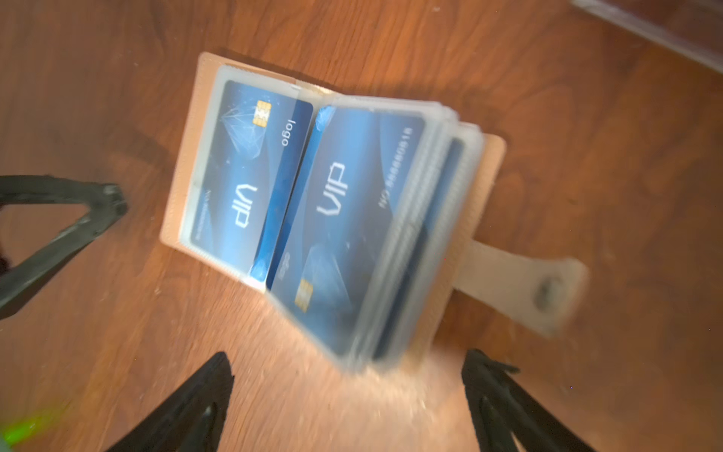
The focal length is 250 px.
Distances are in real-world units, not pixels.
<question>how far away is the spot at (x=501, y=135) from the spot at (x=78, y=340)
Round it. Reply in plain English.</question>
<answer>Straight-line distance, the spot at (x=78, y=340) to the spot at (x=501, y=135): 30 cm.</answer>
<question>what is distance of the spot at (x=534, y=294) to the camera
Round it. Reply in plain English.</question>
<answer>The camera's distance to the spot at (x=534, y=294) comes out to 11 cm.</answer>
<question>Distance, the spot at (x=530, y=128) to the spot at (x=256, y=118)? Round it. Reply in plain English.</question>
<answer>The Euclidean distance from the spot at (x=530, y=128) to the spot at (x=256, y=118) measures 12 cm.</answer>
